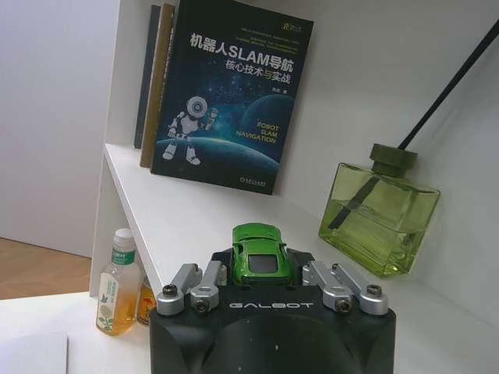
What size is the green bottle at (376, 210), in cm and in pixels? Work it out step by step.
Real size ≈ 11.4 cm
Opposite edges: (357, 261), (401, 149)
Size in the image = √((401 − 357)² + (261 − 149)²) = 120 px
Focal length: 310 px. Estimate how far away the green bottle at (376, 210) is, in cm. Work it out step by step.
Depth = focal length × real size / size in the image = 310 × 11.4 / 120 = 29.4 cm
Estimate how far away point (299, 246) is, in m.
0.311
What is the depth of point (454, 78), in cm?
25.4
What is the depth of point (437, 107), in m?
0.286
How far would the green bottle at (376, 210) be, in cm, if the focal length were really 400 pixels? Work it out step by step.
Depth = focal length × real size / size in the image = 400 × 11.4 / 120 = 38.0 cm
